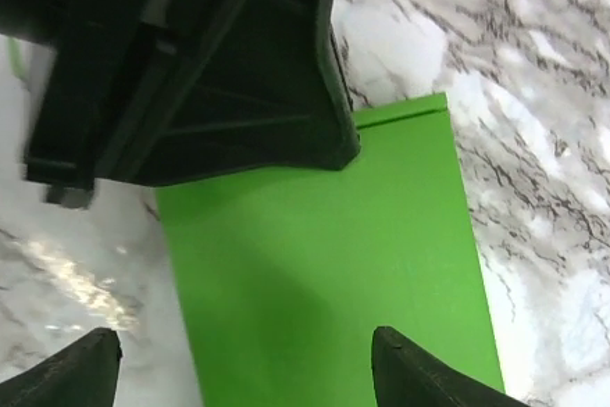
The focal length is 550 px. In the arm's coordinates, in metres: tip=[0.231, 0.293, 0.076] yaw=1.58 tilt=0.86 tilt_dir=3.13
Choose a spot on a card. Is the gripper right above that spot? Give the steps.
Card: at (324, 292)
Spot straight below the gripper: (245, 323)
Gap right in the picture ≈ 0.027 m
Gap up in the picture ≈ 0.010 m
Picture right, in the arm's axes = (cos(yaw), sin(yaw)) = (cos(1.58), sin(1.58)) = (-0.009, 1.000)
Picture up, in the arm's axes = (-sin(yaw), cos(yaw)) = (-1.000, -0.009)
Move = gap right * picture right + gap up * picture up = 0.027 * (-0.009, 1.000) + 0.010 * (-1.000, -0.009) = (-0.010, 0.027) m
Goal = tip + move = (0.231, 0.293) + (-0.010, 0.027) = (0.221, 0.320) m
Distance to move = sqrt((-0.010)^2 + 0.027^2) = 0.029 m
Lined up (within 0.02 m)? 0.029 >= 0.02, so no
